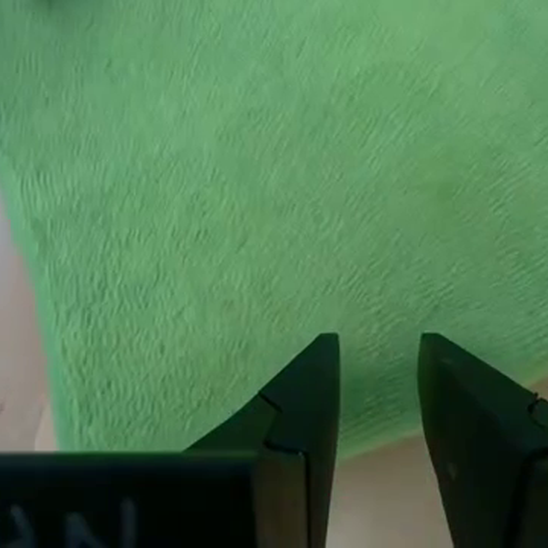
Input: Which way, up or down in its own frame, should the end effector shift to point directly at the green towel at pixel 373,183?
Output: Up.
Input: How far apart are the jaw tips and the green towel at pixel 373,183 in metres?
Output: Roughly 0.047 metres.
